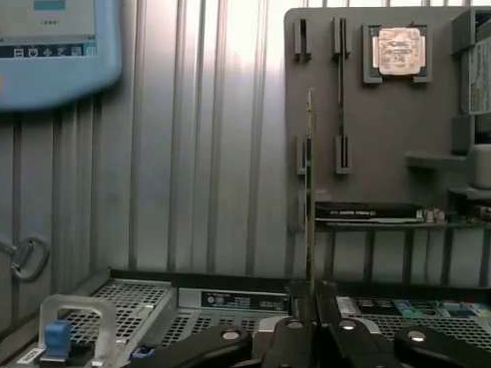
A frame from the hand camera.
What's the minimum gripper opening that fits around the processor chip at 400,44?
45 millimetres
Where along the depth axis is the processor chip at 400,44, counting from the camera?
363 millimetres
